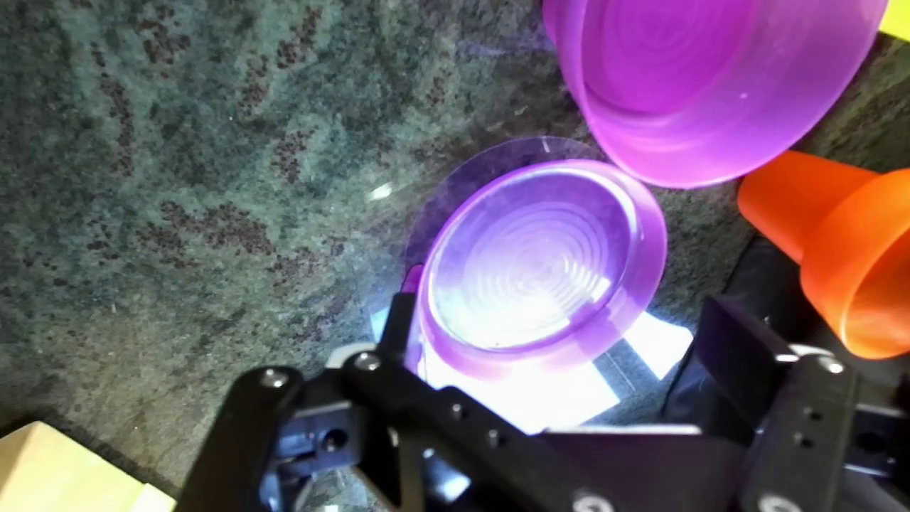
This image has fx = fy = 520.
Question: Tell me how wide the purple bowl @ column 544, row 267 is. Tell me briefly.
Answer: Probably around 7.0 in.

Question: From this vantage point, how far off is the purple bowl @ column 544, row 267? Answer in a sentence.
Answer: I'd estimate 14.8 in.

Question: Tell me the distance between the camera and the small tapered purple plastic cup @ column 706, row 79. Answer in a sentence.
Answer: It's 9.2 in away.

